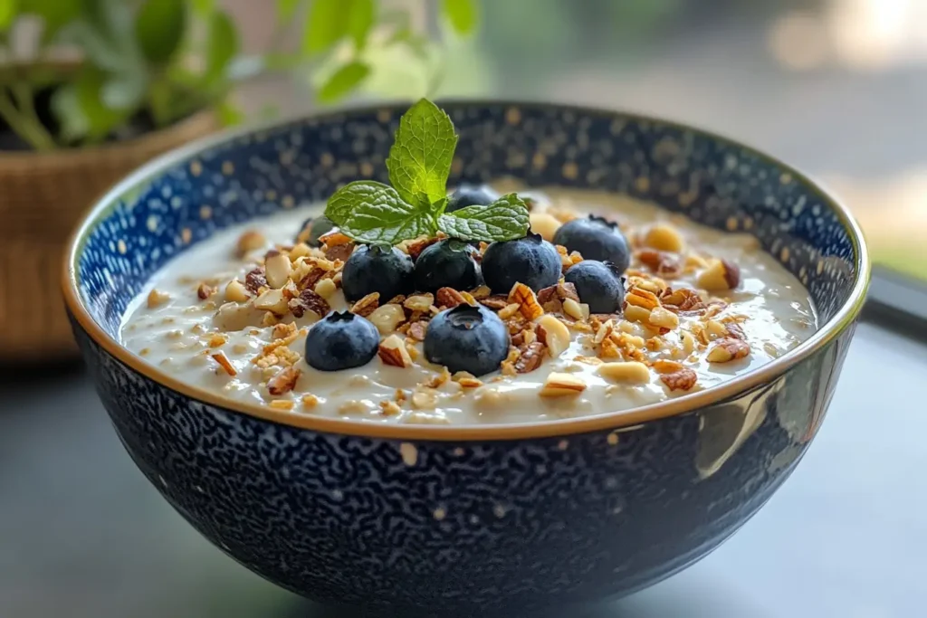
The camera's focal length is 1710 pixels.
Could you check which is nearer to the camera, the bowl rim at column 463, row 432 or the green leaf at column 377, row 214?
The bowl rim.
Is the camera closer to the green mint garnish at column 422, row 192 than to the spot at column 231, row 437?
No.
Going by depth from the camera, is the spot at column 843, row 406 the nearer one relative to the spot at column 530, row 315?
No.
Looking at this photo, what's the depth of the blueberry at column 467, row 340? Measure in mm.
315 millimetres.
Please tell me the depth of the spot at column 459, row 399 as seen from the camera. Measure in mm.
309 millimetres.
